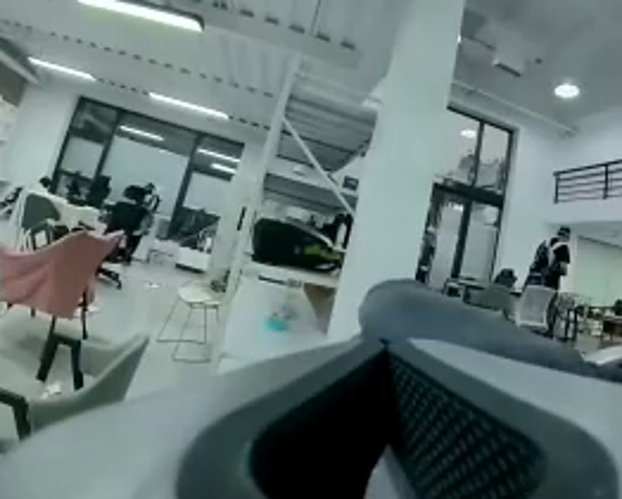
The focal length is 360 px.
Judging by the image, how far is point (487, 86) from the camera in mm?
5885

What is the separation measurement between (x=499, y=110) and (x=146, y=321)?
731.9cm

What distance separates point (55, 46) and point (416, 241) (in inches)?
232.54

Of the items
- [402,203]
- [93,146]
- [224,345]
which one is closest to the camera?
[402,203]

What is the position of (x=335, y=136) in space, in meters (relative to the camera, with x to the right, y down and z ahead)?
(0.148, -0.721, 2.225)

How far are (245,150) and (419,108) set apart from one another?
4.417 m

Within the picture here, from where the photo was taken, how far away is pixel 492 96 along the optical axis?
5962 millimetres

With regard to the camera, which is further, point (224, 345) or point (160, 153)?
point (160, 153)

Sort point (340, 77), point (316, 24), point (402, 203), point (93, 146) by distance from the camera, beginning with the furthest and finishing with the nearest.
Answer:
point (93, 146) > point (340, 77) > point (316, 24) > point (402, 203)

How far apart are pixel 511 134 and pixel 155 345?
24.511ft

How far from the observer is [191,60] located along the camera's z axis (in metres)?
4.102

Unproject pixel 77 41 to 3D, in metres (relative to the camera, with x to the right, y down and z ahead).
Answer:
(-3.527, -2.752, 4.312)

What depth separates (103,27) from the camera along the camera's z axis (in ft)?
11.975

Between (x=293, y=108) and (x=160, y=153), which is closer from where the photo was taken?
(x=293, y=108)

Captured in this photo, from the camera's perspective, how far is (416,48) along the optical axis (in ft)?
4.466

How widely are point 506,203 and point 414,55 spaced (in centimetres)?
638.9

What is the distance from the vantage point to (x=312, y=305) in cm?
296.9

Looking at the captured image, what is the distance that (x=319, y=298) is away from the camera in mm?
3111

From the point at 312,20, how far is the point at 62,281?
2600mm

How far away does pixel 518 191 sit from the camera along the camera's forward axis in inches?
260.92

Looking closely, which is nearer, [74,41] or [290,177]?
[290,177]

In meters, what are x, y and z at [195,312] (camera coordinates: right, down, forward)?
(-1.252, 0.701, 4.015)

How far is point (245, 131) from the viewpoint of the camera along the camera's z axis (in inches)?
212.85
